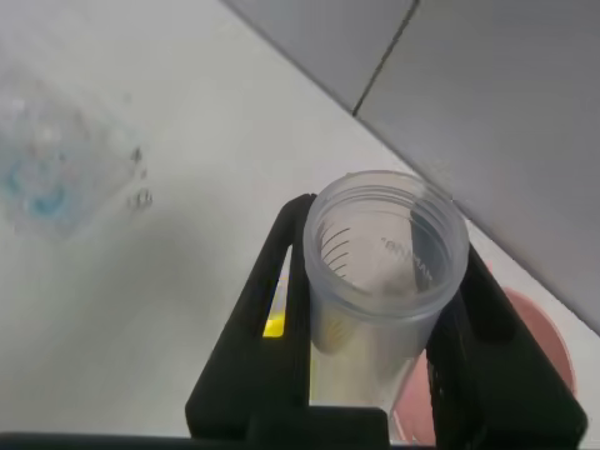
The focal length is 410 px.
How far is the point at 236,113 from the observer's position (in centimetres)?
37.8

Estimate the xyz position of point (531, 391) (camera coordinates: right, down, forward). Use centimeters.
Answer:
(3.9, 2.8, 6.5)

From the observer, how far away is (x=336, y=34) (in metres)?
0.336

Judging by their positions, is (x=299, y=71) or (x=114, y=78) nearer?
(x=114, y=78)

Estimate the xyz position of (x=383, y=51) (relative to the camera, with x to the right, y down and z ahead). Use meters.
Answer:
(0.065, -0.135, 0.313)

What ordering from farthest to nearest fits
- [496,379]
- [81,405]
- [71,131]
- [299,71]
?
1. [299,71]
2. [71,131]
3. [81,405]
4. [496,379]

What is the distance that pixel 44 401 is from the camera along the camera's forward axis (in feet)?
1.011

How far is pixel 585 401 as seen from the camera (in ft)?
1.209

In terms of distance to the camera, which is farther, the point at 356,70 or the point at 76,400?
the point at 356,70

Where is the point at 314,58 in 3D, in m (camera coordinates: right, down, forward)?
(0.014, -0.156, 0.381)

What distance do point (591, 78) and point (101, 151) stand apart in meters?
0.354

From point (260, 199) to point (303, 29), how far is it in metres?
0.156

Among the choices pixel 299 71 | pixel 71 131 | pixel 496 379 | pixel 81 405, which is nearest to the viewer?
pixel 496 379

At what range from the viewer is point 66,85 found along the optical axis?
0.360 metres

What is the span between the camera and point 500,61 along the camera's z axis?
246 millimetres

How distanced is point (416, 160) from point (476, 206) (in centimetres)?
7.2

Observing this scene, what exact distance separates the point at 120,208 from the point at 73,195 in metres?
0.037

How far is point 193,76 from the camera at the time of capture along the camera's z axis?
14.93 inches

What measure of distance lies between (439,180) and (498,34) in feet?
0.552

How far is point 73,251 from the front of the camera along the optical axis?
0.333m

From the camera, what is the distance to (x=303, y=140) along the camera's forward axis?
381mm
